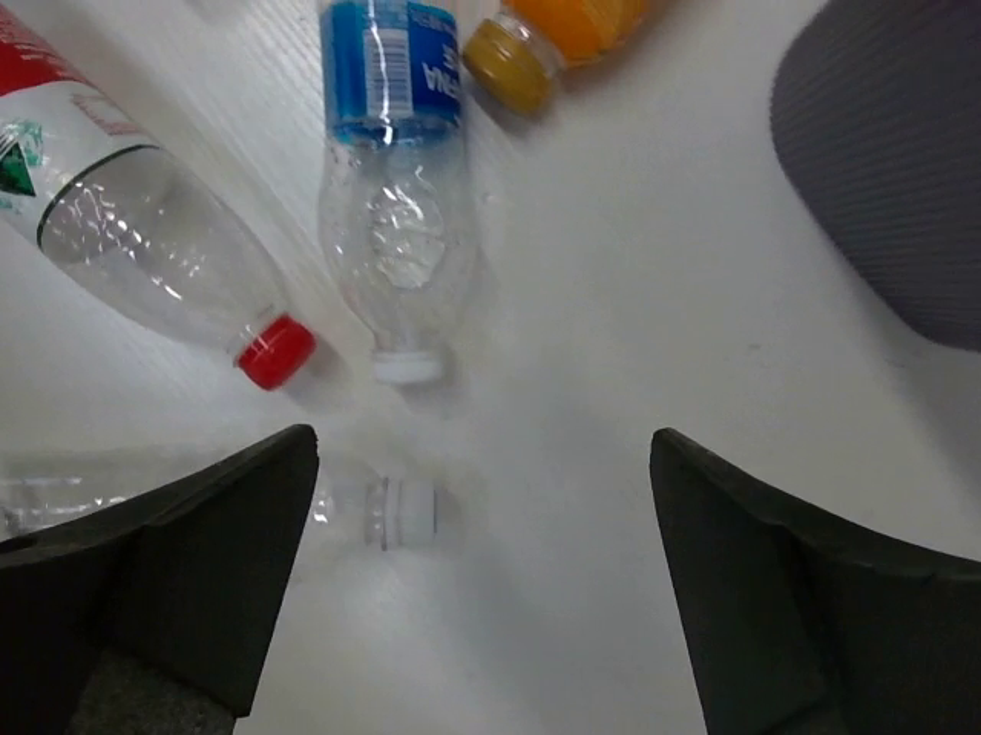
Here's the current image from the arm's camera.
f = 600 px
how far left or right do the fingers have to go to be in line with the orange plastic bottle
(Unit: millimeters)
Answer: 16 mm right
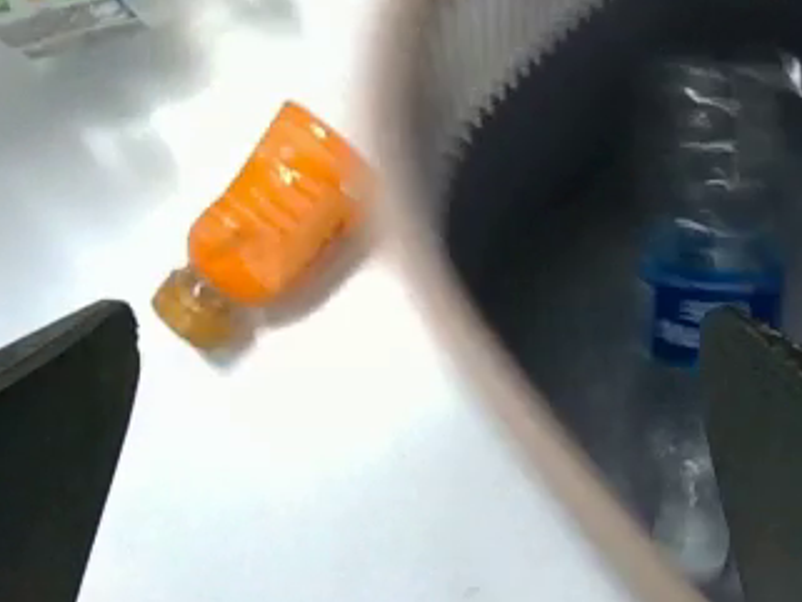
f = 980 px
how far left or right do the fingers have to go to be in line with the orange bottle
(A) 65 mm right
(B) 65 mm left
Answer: B
